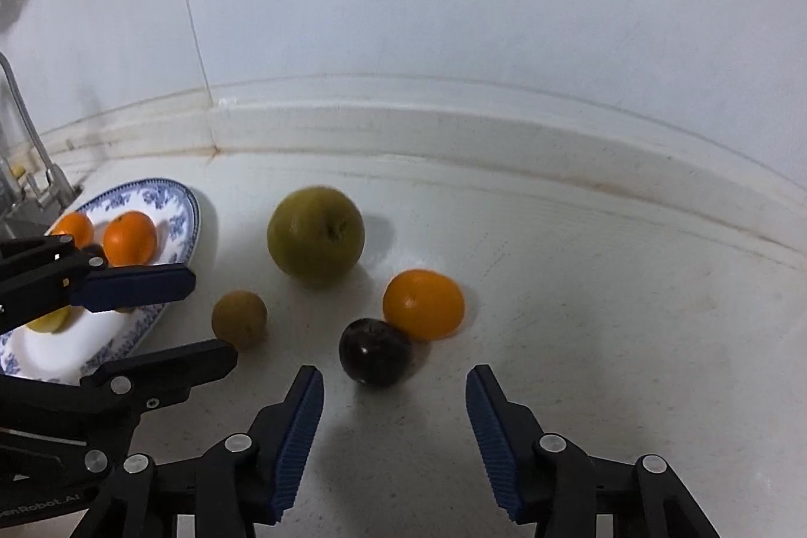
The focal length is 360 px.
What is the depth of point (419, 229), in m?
0.215
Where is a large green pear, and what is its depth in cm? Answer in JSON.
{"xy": [316, 238], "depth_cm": 16.1}
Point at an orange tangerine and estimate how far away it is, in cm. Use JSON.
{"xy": [423, 304], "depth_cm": 15.0}
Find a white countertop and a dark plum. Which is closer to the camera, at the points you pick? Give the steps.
White countertop: pixel (595, 342), depth ≈ 15.8 cm
Dark plum: pixel (375, 351), depth ≈ 13.8 cm
Compare the depths: 13.8 < 15.8
Closer: dark plum
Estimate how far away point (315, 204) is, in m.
0.164
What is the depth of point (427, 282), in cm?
15.2
